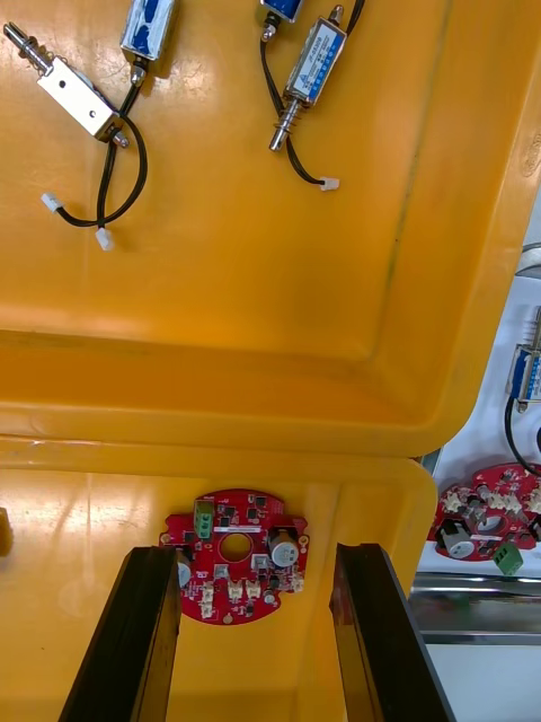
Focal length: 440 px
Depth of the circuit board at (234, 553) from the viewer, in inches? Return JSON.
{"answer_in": 10.7}
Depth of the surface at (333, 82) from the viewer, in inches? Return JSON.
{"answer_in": 7.7}
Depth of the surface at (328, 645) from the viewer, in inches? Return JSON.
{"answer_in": 10.9}
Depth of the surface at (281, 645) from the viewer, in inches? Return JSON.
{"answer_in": 12.1}
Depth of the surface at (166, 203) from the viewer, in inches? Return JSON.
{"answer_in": 8.1}
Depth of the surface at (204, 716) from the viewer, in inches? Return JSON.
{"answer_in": 12.5}
